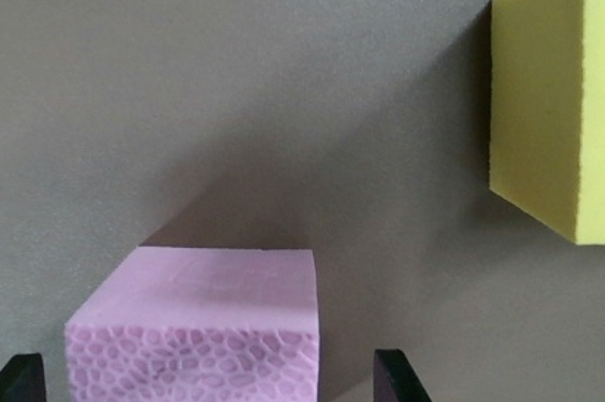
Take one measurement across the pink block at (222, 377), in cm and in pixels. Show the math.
True size ≈ 5.7 cm
Opposite edges: (69, 377), (316, 377)
Size in pixels = 316 − 69 = 247 px
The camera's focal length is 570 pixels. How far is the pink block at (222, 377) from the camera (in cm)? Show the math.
Distance from the camera = focal length × true size ÷ size in pixels = 570 × 5.7 ÷ 247 = 13.2 cm
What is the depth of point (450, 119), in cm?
17.8
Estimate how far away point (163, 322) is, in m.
0.130
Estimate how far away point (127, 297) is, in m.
0.147
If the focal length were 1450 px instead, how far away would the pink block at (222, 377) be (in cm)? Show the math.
Distance from the camera = focal length × true size ÷ size in pixels = 1450 × 5.7 ÷ 247 = 33.5 cm
